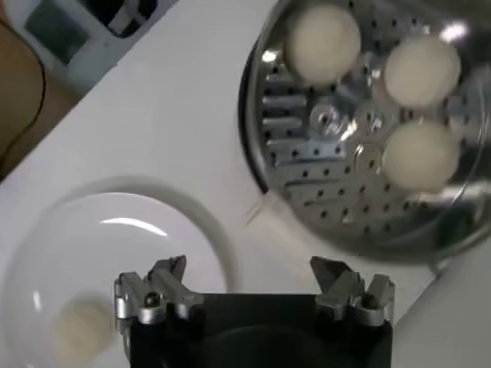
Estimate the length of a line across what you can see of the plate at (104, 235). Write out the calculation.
Real size ~ 29.1 cm
Opposite edges: (2, 315), (193, 223)
Size in the image = sqrt((193 - 2)**2 + (315 - 223)**2) = 212 px
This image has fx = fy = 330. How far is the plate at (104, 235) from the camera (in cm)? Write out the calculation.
Depth = focal length * real size / size in the image = 330 * 29.1 / 212 = 45.3 cm
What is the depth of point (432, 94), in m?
0.34
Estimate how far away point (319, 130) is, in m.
0.36
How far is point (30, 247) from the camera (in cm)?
45.1
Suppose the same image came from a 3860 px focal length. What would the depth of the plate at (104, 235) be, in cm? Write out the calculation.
Depth = focal length * real size / size in the image = 3860 * 29.1 / 212 = 529.8 cm
